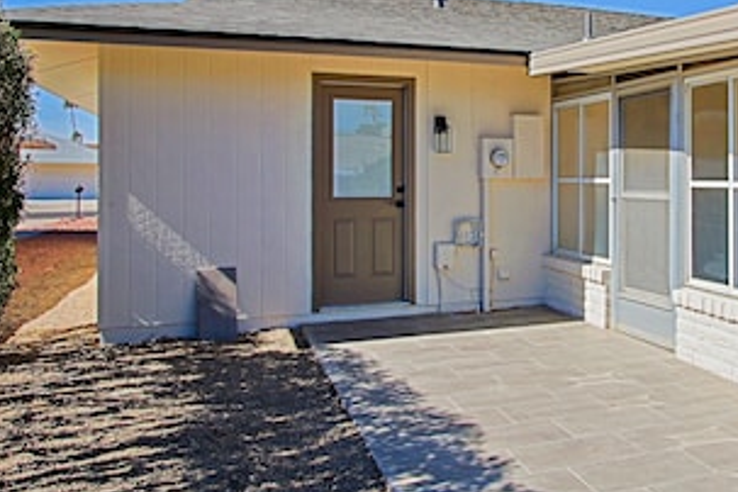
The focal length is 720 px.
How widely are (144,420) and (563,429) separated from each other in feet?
8.55

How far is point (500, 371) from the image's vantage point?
5.61m

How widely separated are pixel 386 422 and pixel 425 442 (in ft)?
1.41

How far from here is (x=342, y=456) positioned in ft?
14.0

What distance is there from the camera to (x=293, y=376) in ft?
19.3

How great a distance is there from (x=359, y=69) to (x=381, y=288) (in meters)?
2.31

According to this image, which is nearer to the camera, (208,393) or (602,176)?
(208,393)

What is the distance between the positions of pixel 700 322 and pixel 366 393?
8.35 feet

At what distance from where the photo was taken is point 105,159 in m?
6.98

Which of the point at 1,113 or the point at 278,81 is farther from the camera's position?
the point at 278,81

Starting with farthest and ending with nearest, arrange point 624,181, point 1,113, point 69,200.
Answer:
point 69,200, point 624,181, point 1,113

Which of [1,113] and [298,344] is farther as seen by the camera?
[298,344]

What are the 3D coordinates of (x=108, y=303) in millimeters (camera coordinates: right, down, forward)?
(-2212, 459, 7196)

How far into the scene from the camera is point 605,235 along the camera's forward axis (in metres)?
6.83

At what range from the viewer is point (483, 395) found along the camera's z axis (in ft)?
16.6

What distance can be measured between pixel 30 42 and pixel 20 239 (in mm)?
11348

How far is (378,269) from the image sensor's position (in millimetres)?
7918

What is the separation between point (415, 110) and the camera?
7515 millimetres

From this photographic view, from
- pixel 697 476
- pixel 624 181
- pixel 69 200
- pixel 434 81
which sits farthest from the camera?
pixel 69 200

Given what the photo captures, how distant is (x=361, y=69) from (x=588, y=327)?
11.2 ft

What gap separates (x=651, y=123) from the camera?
19.4 ft

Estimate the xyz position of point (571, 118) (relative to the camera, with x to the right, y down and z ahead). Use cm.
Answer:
(214, -136, 736)

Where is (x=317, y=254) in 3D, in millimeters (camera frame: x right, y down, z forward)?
(-460, 59, 7724)
